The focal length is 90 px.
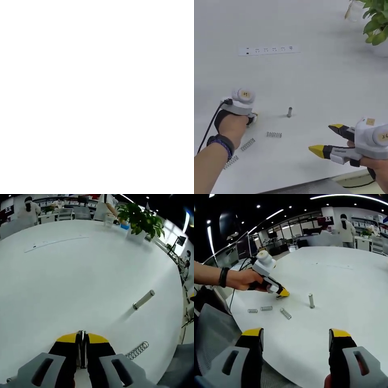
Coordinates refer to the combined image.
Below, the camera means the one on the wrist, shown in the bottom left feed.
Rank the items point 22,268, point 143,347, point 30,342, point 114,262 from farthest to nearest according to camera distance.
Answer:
point 114,262
point 22,268
point 143,347
point 30,342

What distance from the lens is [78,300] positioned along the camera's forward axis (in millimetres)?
150

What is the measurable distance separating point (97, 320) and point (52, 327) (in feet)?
0.244

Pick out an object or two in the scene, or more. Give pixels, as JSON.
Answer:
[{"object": "thin metal pin", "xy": [82, 345]}]

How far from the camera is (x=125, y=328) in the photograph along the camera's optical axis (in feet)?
0.460

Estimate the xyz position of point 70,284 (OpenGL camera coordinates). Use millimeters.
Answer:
(-53, 13, -165)

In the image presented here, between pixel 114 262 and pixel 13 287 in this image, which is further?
pixel 114 262

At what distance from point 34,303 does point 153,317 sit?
0.261 meters

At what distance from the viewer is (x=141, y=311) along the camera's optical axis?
171 mm

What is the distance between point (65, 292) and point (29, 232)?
22.82 inches

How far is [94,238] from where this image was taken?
34.6 cm

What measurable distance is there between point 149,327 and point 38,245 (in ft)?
1.403

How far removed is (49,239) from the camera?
0.907ft

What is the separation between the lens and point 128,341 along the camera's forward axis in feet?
0.417

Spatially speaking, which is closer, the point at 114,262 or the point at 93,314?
the point at 93,314

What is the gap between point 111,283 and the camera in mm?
194

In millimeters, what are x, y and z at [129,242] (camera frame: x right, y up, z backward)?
(222, 310, -463)

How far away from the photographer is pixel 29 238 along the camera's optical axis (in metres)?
0.274
